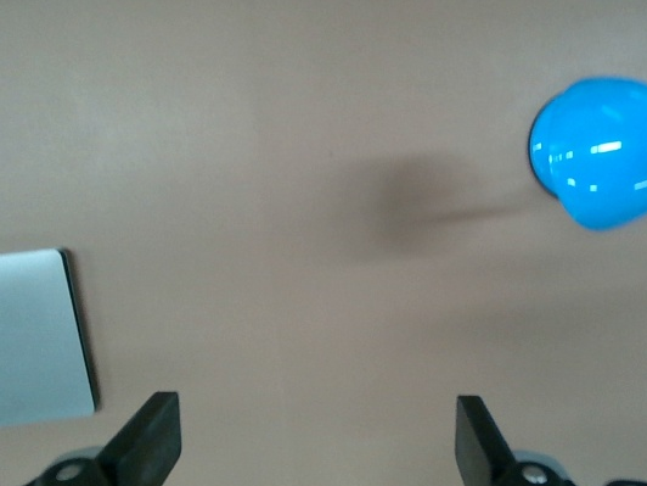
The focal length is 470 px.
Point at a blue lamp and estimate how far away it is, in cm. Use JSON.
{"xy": [615, 145], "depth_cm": 33.1}
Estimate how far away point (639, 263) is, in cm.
59.7
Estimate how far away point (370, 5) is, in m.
0.543
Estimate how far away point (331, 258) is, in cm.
57.8
